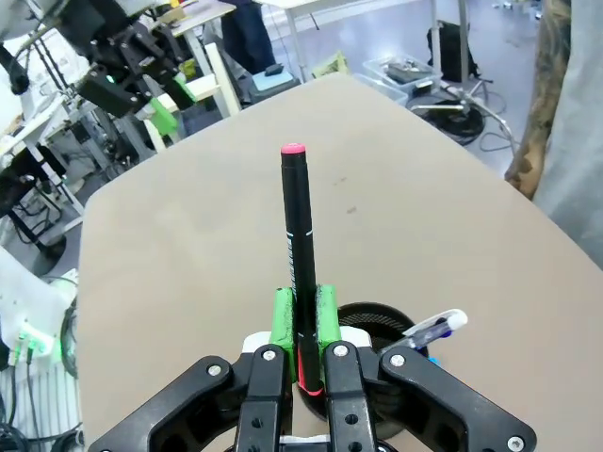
1. What is the depth value of the dark pen at column 299, row 255? Tell me briefly.
Maybe 127 millimeters.
2. Which one's further back, the point at column 443, row 340 or the point at column 552, row 80? Tell me briefly.
My answer is the point at column 552, row 80.
3. Which is nearer in depth, the point at column 59, row 236 or the point at column 394, row 381? Tell me briefly.
The point at column 394, row 381 is nearer the lens.
4. Based on this photo, what's the distance between the point at column 394, row 381 and the dark pen at column 299, row 255? Tell me briefly.
About 59 millimeters, straight-line.
5. what depth is the point at column 34, row 148 at
Tell me briefly.
I'd say 1604 millimeters.
6. How much distance separates the camera from the point at column 242, row 152? Tell me briefly.
It's 559 millimeters away.
7. Distance of the point at column 443, row 340 relative to the point at column 34, row 148? Tell me briefly.
~2301 millimeters
